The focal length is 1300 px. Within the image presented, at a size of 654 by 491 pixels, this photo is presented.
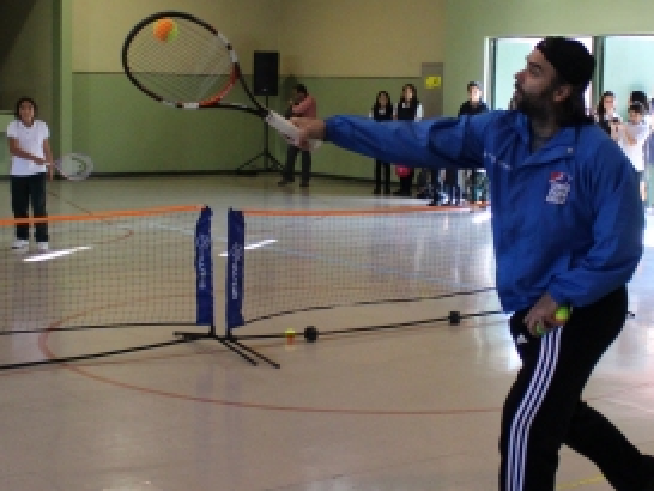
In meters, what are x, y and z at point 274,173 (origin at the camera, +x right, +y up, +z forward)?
(-1.13, 1.55, 28.11)

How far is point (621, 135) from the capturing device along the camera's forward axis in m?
19.2

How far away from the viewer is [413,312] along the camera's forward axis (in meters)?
11.3

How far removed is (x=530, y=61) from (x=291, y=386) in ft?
13.1

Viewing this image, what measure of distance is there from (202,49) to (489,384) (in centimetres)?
292

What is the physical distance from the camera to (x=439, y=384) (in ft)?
28.4

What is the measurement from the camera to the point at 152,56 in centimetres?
737

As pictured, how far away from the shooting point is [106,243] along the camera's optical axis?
1561cm

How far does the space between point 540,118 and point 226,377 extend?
4.20 m

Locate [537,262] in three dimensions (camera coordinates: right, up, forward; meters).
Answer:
(0.81, -0.06, 4.98)

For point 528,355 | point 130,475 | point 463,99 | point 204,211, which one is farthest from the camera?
point 463,99

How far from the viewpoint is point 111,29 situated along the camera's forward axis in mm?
26131

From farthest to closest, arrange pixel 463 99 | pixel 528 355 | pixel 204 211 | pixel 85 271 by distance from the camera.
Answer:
1. pixel 463 99
2. pixel 85 271
3. pixel 204 211
4. pixel 528 355

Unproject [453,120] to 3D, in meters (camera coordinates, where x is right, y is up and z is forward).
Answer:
(0.52, 0.51, 5.28)

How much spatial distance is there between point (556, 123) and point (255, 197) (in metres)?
17.3

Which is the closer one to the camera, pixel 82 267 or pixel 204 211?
pixel 204 211

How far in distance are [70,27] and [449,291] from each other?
14309 millimetres

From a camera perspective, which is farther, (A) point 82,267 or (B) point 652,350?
(A) point 82,267

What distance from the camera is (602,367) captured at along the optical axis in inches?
362

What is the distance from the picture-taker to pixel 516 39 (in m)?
22.4

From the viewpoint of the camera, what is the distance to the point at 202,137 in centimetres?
2774

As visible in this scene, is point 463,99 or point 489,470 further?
point 463,99

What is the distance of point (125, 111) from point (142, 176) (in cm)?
137
